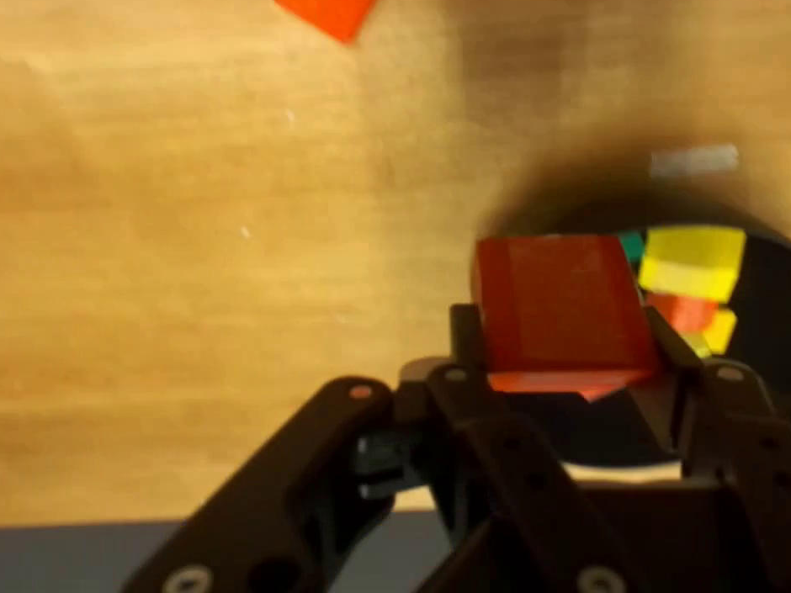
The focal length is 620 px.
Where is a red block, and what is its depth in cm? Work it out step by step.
Pixel: (567, 333)
Endpoints: (483, 320), (644, 314)
Size in the image = √((644 − 483)² + (320 − 314)²) = 161 px
Real size ≈ 4.0 cm
Depth = focal length × real size / size in the image = 620 × 4.0 / 161 = 15.4 cm
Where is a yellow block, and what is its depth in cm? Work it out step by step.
Pixel: (690, 266)
Endpoints: (644, 252), (740, 267)
Size in the image = √((740 − 644)² + (267 − 252)²) = 97 px
Real size ≈ 4.0 cm
Depth = focal length × real size / size in the image = 620 × 4.0 / 97 = 25.6 cm
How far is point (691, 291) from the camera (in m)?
0.282
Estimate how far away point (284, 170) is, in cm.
29.7
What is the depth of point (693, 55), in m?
0.262
